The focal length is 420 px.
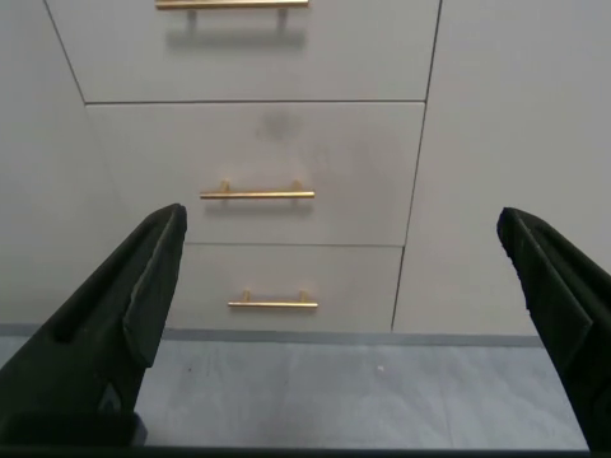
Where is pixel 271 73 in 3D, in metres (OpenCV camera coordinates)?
(-0.040, -0.187, 0.499)

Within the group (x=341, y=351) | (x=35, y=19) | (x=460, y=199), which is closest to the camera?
(x=35, y=19)

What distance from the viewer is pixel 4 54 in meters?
0.49

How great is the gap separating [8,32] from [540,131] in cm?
65.6

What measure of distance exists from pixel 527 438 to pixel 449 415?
129 millimetres

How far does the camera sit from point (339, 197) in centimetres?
62.8

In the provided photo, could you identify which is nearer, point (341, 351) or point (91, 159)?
point (91, 159)

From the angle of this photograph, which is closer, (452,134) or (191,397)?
(452,134)

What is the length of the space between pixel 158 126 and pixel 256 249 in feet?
0.82

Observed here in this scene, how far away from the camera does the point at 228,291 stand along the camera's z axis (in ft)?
2.52

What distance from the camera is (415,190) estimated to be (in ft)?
2.01

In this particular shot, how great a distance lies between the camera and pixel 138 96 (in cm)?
52.7

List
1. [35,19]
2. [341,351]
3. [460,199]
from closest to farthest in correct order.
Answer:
[35,19] → [460,199] → [341,351]

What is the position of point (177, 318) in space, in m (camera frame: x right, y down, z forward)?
(-0.252, 0.177, 0.830)

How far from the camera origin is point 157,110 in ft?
1.77

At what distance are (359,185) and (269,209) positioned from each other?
0.473 feet

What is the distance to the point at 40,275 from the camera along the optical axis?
0.79 metres

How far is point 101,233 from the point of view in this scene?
2.307 feet

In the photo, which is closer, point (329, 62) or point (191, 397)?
point (329, 62)

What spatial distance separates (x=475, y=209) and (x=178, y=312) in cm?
57.1

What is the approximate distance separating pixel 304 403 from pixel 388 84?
565 millimetres

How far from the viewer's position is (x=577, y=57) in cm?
47.3

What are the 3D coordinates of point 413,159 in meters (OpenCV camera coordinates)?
(0.149, -0.096, 0.575)
